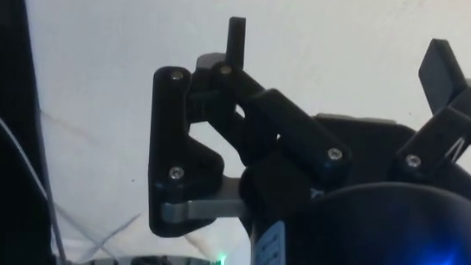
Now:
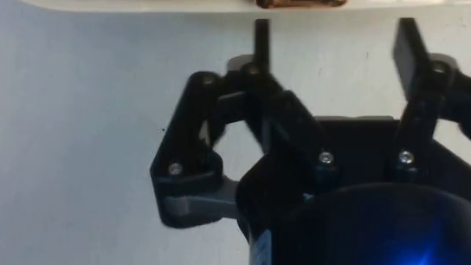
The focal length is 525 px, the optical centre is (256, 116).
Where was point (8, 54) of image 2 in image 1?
out of view
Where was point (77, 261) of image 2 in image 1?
[137, 32]
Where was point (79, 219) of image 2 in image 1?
out of view
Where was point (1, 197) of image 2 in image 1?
out of view
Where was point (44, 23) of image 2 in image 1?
out of view
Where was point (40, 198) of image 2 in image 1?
out of view
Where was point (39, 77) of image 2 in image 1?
out of view
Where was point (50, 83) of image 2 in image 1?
out of view
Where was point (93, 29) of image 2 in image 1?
out of view
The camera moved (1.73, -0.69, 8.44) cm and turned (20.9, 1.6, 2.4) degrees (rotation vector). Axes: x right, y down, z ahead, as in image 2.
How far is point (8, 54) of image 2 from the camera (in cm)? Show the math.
In image 1: out of view, so can't triangulate
Estimated depth ~ 41.0 cm
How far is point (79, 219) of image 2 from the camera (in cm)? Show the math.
In image 1: out of view, so can't triangulate
Estimated depth ~ 46.3 cm
